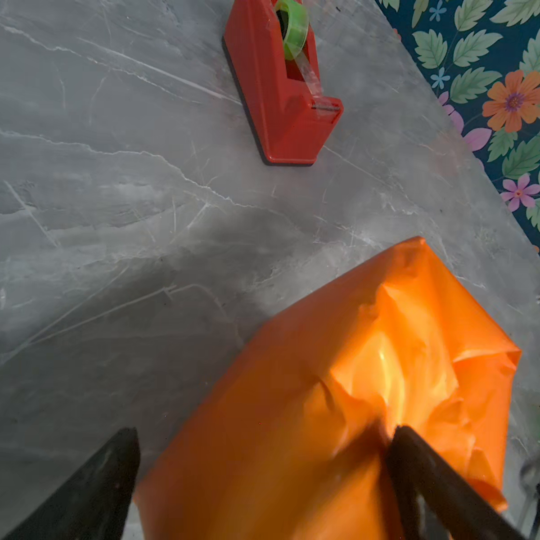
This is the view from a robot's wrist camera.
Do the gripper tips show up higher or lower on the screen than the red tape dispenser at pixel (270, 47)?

lower

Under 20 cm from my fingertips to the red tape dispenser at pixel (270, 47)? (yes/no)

no

